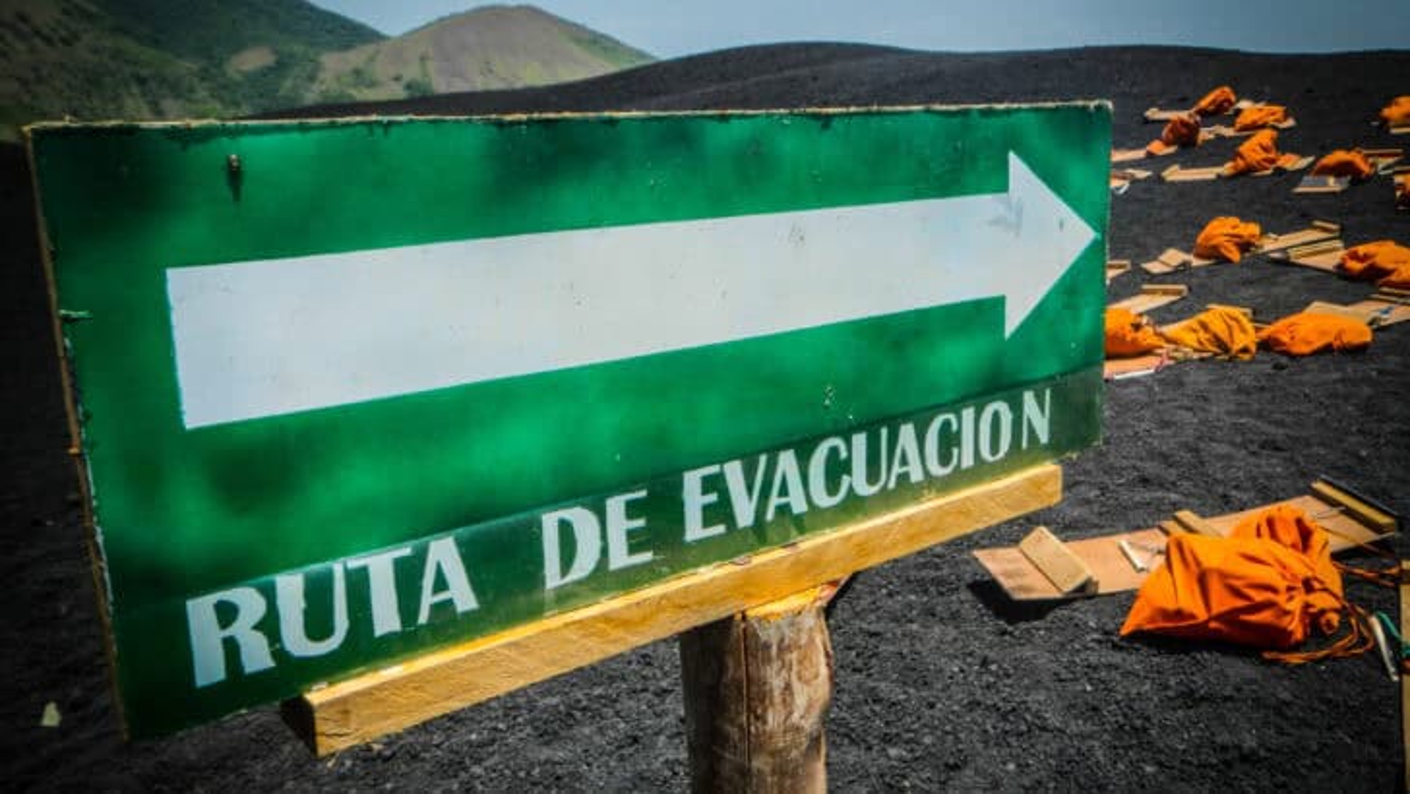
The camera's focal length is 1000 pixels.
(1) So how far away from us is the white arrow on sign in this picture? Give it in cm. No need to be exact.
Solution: 82
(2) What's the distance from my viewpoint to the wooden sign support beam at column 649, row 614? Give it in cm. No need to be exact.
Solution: 87
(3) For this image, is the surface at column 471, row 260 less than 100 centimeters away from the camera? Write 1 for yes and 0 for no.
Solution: 1
